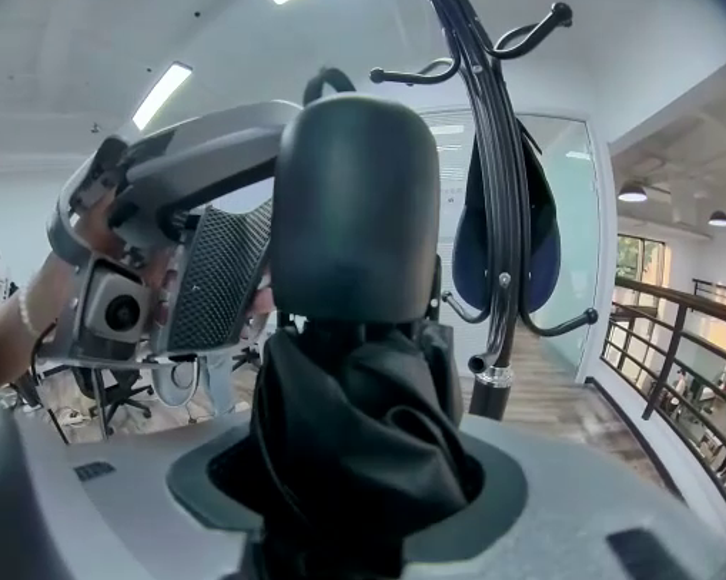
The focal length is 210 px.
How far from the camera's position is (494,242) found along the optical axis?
0.230 metres

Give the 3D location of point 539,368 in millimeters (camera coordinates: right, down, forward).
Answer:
(1847, 782, 1820)

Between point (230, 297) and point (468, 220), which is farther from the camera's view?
point (468, 220)

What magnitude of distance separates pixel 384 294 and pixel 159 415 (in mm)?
2250

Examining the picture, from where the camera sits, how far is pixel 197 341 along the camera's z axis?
0.296ft

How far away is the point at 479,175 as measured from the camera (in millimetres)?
272

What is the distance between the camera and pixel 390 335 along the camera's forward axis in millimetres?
79

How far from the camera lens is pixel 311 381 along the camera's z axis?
0.066 metres

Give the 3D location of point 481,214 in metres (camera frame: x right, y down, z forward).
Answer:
(0.166, -0.106, 0.276)

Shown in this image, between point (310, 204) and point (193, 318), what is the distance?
0.083 meters

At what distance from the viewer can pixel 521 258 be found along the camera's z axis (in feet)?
0.703

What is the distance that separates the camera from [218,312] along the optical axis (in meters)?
0.092

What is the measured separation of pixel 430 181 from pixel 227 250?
0.324 feet

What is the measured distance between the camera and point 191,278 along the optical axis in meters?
0.090

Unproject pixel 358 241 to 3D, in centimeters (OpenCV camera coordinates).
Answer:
(-0.1, -1.7, 7.3)

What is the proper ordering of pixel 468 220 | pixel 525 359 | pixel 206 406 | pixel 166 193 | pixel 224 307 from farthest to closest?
pixel 525 359 > pixel 206 406 > pixel 468 220 > pixel 224 307 > pixel 166 193

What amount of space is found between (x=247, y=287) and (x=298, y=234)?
0.043 metres

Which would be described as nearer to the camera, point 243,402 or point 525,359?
point 243,402

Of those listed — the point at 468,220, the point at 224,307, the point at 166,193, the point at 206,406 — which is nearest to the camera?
the point at 166,193

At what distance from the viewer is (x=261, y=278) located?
98 mm

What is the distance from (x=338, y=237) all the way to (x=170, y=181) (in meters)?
0.071

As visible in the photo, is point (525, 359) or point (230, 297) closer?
point (230, 297)

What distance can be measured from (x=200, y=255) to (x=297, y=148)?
7.4 centimetres
